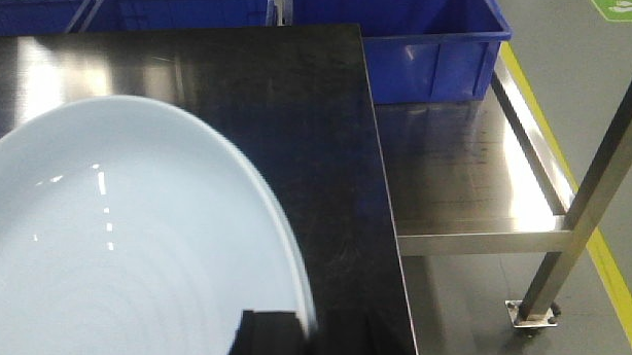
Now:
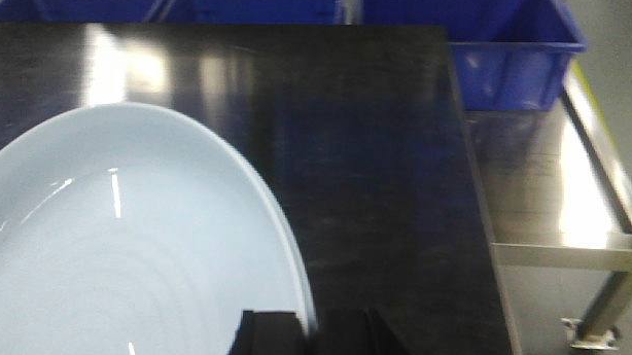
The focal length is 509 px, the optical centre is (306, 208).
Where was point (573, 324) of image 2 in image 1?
[515, 305]
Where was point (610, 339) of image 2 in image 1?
[551, 316]
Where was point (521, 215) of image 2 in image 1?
[462, 205]
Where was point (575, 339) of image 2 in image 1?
[518, 319]
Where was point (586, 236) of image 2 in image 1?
[522, 221]
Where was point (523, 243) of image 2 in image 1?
[465, 231]
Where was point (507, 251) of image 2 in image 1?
[451, 240]
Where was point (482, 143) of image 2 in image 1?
[422, 137]
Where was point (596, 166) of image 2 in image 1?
[528, 154]
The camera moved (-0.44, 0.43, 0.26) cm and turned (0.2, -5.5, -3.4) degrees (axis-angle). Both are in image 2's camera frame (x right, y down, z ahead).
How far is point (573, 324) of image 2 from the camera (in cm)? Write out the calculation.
In image 1: (515, 305)
Lens distortion: small
Corrected for the turn = (515, 305) rotated by (-0.2, 5.5, 3.4) degrees = (568, 326)
Shift in x = 568 − 573 = -5 px, too small to triangulate
Estimated depth ≈ 112.3 cm
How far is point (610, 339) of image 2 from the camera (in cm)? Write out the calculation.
In image 1: (551, 316)
Lens distortion: small
Corrected for the turn = (551, 316) rotated by (-0.2, 5.5, 3.4) degrees = (607, 340)
Shift in x = 607 − 610 = -3 px, too small to triangulate
Estimated depth ≈ 108.8 cm
